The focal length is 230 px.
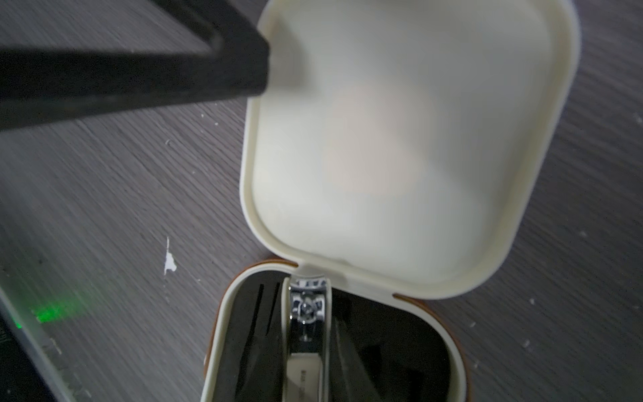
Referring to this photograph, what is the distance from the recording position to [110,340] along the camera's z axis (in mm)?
140

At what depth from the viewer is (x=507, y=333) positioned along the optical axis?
96mm

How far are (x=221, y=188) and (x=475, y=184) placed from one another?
12.2 centimetres

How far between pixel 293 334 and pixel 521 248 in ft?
0.33

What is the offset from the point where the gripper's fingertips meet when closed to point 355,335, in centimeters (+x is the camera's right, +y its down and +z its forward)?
(1.7, 0.3, 0.2)

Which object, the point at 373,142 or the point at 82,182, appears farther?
the point at 82,182

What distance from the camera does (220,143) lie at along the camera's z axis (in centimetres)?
12.8

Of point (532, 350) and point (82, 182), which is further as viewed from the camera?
point (82, 182)

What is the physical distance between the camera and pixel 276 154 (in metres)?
0.11

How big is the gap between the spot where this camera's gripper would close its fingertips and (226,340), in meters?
0.06

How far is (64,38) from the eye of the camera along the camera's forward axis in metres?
0.16

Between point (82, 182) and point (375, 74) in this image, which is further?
point (82, 182)

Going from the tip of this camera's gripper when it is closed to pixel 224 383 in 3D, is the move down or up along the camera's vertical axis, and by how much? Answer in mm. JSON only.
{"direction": "down", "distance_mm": 40}

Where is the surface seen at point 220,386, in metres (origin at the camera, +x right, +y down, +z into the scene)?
(-0.050, 0.093, 0.121)

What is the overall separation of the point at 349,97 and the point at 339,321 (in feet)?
0.27

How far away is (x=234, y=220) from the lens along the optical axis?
12.4 centimetres

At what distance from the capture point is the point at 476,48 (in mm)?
83

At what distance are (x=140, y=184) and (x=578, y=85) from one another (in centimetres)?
21.9

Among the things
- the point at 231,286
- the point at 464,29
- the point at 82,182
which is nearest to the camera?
the point at 464,29

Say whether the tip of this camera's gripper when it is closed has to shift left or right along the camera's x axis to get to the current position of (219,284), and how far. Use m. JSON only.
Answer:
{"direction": "left", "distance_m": 0.053}

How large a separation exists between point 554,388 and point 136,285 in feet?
0.70

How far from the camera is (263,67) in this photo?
0.06 m

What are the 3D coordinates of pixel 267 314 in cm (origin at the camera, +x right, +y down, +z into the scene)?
(-2.3, 5.1, 10.9)

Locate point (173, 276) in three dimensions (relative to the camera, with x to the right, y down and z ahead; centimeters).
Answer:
(-8.2, 4.1, 13.2)

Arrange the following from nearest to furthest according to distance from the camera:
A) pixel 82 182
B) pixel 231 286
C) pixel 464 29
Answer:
pixel 464 29 < pixel 231 286 < pixel 82 182

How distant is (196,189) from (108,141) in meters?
0.07

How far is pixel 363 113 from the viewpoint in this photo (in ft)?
0.29
